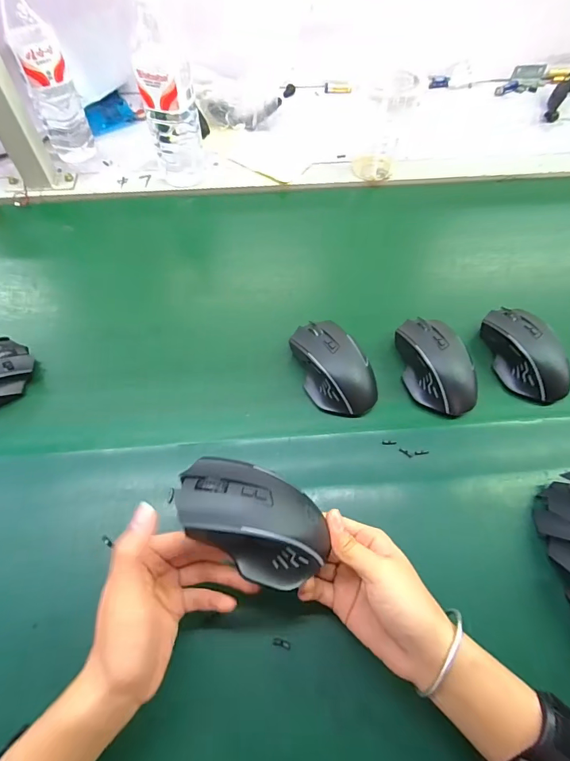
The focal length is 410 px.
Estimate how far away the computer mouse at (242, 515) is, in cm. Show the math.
Opposite edges: (184, 471), (318, 573)
Actual size ≈ 11.9 cm
Size in pixels = √((318 − 184)² + (573 − 471)²) = 168 px
Depth = focal length × actual size / size in pixels = 410 × 11.9 / 168 = 29.0 cm
